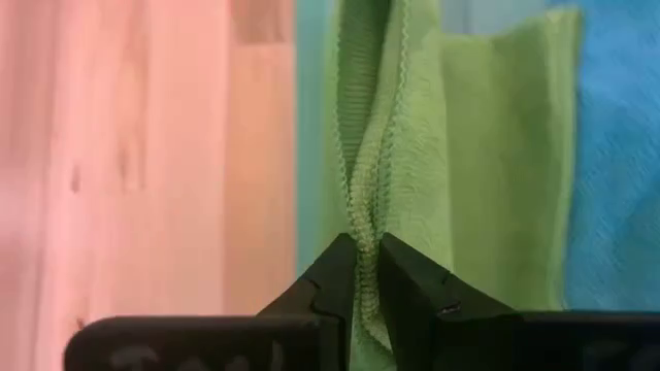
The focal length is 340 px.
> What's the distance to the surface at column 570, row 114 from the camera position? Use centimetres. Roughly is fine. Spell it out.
Thirteen centimetres.
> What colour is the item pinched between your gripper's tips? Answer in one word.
Green
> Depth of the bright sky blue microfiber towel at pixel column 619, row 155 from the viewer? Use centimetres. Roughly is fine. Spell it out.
Thirteen centimetres.
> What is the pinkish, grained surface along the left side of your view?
It is a wooden surface made of planks or strips.
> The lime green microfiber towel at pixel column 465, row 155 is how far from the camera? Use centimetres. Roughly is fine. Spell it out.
Fourteen centimetres.
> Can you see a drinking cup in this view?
No, there isn't one.
